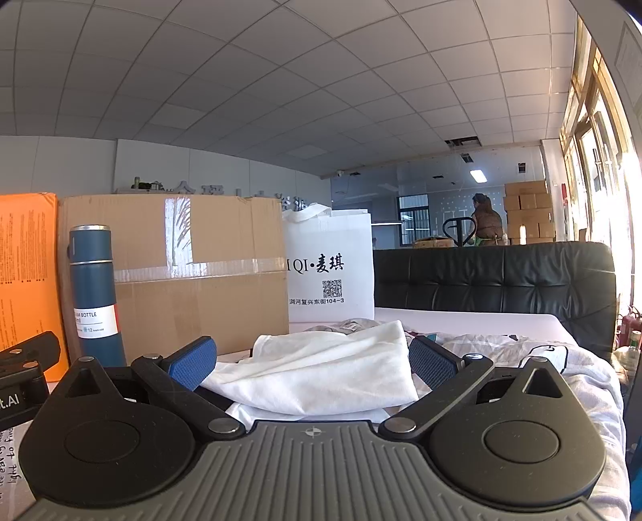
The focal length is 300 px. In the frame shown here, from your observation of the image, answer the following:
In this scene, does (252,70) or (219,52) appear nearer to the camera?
(219,52)

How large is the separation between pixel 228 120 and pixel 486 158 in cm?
425.8

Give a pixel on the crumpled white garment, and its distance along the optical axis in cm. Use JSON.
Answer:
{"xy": [321, 373], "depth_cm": 29.1}

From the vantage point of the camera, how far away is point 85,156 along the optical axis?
286.1 centimetres

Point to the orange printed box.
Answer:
(24,273)

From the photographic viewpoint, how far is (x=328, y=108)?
3195 mm

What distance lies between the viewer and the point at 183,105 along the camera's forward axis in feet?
9.042

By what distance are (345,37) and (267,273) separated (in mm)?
2324

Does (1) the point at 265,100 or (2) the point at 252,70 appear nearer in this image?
(2) the point at 252,70

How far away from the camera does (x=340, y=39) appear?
1.923 metres

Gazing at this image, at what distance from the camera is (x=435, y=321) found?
64.7 centimetres

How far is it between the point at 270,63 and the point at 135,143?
2340mm

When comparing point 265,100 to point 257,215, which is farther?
point 265,100

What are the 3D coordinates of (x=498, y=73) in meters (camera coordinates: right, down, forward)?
(1.862, -1.927, 2.097)

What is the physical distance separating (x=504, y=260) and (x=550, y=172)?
3643mm

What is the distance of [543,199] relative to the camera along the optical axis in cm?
273.0

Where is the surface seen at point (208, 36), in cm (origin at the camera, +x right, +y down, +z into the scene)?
(-79.9, -178.4, 172.2)

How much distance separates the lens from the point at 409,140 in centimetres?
416.6

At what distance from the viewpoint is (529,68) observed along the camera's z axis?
1848mm
